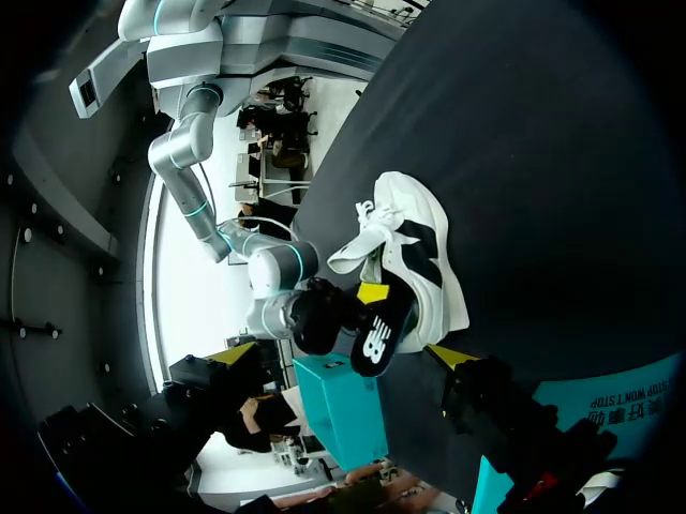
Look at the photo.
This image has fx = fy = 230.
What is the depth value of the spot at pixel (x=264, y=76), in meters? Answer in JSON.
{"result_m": 0.531}
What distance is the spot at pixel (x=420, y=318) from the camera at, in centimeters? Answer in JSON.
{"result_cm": 26.3}
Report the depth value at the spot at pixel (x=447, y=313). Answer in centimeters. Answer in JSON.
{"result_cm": 27.2}
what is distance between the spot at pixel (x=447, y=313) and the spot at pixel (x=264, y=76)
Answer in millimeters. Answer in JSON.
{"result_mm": 834}
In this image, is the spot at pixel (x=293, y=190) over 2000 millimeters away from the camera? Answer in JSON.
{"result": true}
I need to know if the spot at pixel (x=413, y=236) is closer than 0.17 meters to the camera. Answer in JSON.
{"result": false}
